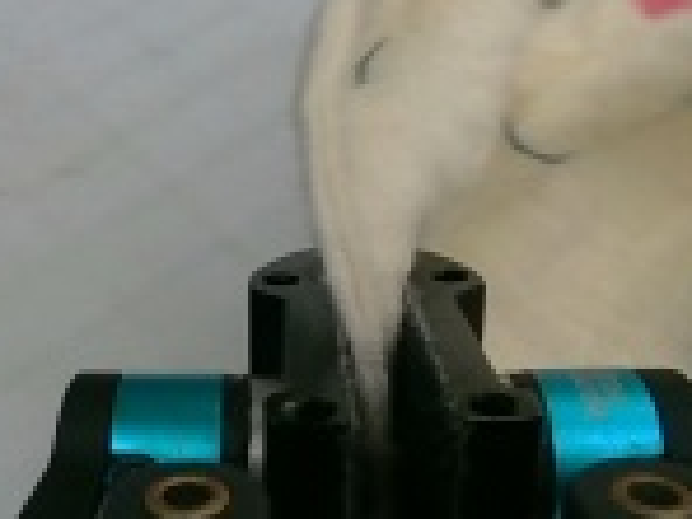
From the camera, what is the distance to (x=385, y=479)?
90 mm

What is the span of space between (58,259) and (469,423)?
0.432 ft

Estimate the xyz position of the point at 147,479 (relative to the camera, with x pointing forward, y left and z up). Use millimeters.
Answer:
(70, 14, -15)

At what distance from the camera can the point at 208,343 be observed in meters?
0.177

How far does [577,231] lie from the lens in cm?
14.8

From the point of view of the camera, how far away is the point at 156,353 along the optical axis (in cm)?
17.6

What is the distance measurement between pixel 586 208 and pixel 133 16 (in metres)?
0.136

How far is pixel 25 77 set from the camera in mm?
228

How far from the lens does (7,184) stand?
0.205 meters

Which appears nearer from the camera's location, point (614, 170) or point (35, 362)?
point (614, 170)

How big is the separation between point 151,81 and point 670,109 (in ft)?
0.391

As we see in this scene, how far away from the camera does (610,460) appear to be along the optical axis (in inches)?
3.14

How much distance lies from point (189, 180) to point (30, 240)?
0.111 ft

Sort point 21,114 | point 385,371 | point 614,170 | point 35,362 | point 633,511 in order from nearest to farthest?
point 633,511 < point 385,371 < point 614,170 < point 35,362 < point 21,114

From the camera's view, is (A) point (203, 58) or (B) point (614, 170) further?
(A) point (203, 58)

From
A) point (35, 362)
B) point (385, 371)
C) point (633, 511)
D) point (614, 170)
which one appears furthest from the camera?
point (35, 362)

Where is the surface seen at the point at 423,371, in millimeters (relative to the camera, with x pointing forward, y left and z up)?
(85, -6, -9)

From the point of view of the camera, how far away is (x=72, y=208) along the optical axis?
0.200 m

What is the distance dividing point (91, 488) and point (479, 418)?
0.098ft

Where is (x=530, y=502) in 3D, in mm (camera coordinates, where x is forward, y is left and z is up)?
(78, -14, -19)

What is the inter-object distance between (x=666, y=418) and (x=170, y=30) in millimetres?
181

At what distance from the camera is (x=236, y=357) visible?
0.573ft

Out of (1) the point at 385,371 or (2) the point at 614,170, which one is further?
(2) the point at 614,170
